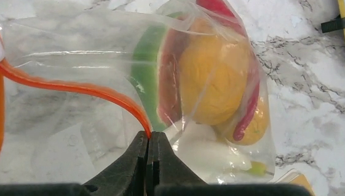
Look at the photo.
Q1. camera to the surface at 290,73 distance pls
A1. about 35.6 centimeters

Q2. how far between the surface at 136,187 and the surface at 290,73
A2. about 33.2 centimeters

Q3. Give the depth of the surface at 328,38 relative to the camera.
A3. about 36.2 centimeters

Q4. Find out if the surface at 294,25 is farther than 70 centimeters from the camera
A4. nope

